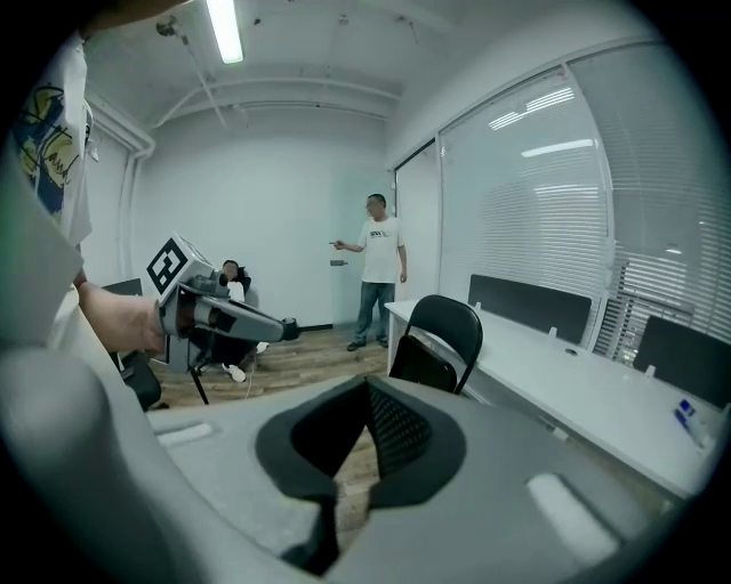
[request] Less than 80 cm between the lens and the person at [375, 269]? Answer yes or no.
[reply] No.
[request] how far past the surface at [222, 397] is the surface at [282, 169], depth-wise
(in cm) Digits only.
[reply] 77
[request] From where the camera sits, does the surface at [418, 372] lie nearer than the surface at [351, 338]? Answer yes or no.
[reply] Yes.
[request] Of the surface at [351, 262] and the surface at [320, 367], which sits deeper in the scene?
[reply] surface at [351, 262]
